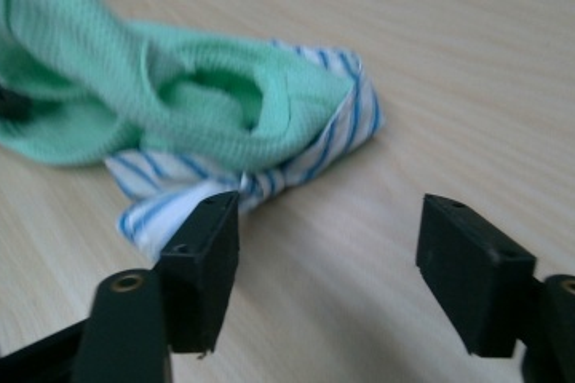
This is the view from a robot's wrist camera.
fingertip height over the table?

4.5 centimetres.

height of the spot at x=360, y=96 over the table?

2.7 centimetres.

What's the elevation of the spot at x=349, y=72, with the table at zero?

2.7 centimetres.

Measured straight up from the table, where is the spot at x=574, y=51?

0.0 centimetres.

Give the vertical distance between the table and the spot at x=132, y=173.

1.5 centimetres.

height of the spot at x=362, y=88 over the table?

2.8 centimetres.

